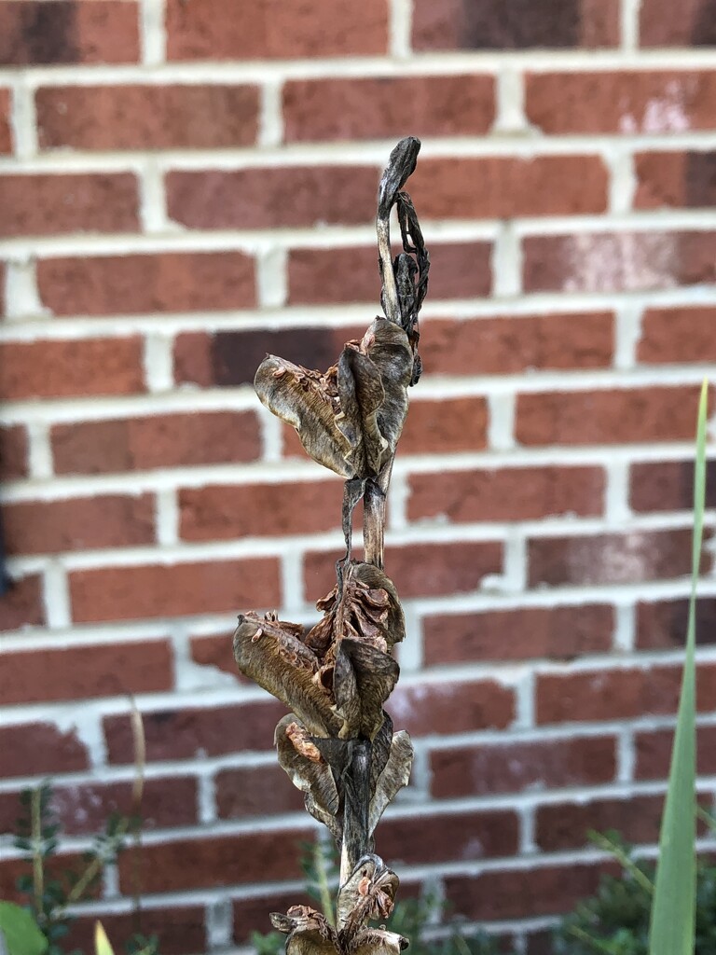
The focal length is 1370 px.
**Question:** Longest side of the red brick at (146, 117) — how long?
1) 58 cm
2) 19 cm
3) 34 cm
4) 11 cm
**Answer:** 2)

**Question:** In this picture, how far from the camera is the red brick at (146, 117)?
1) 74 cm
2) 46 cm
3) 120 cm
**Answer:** 3)

